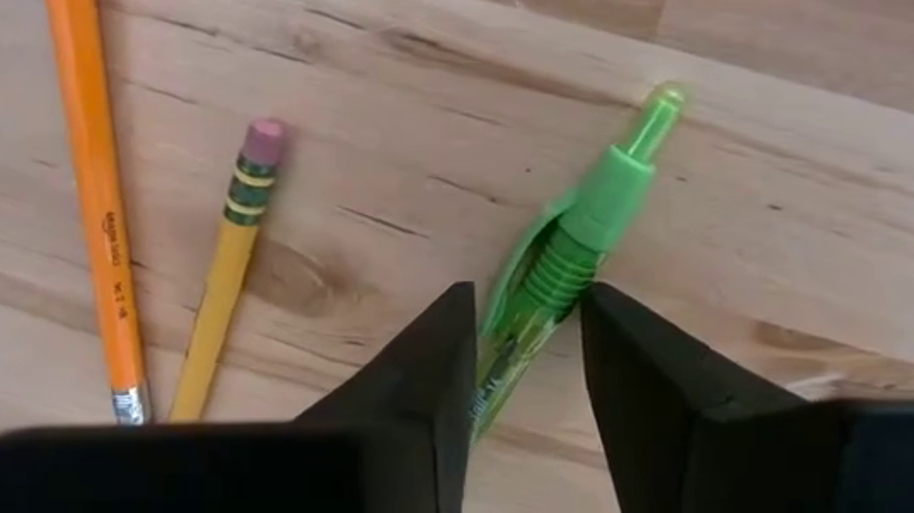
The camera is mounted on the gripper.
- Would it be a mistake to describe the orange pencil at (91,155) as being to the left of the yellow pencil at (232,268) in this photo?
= no
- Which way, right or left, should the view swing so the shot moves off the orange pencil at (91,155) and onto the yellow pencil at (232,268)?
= right
